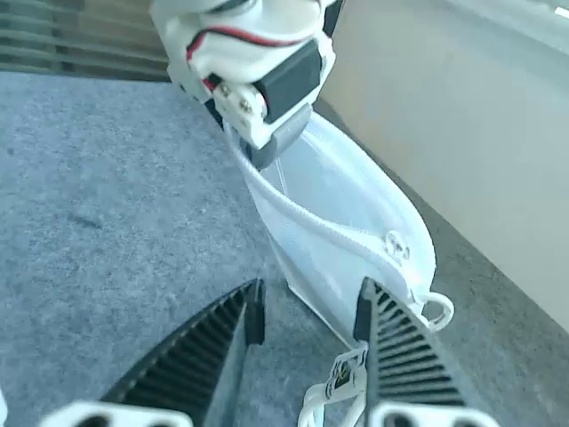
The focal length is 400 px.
Seen from the camera, of the surface at (372, 153) and the surface at (555, 74) the further one is the surface at (372, 153).
Checking the surface at (385, 96) against the surface at (172, 407), the farther from the camera turns out to be the surface at (385, 96).
Measured from the camera, the surface at (135, 63) sits behind the surface at (92, 367) by 374 mm.
From where the picture was taken, the surface at (419, 197) is about 600 mm away.
The estimated distance from the surface at (172, 407) to the surface at (92, 367) is 219 mm.
